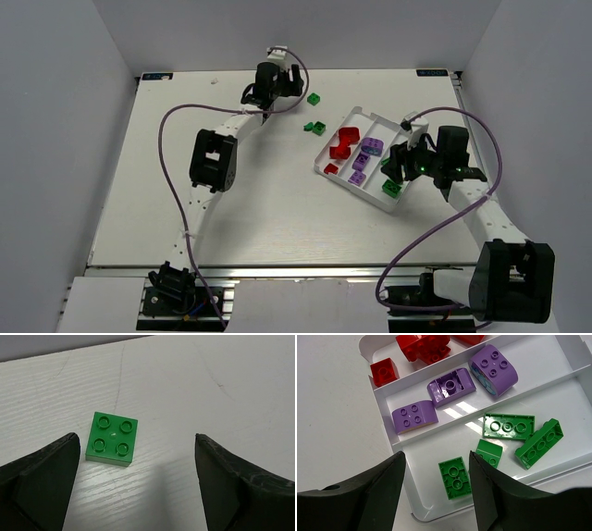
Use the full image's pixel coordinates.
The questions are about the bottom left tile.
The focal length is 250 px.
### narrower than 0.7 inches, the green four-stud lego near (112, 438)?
No.

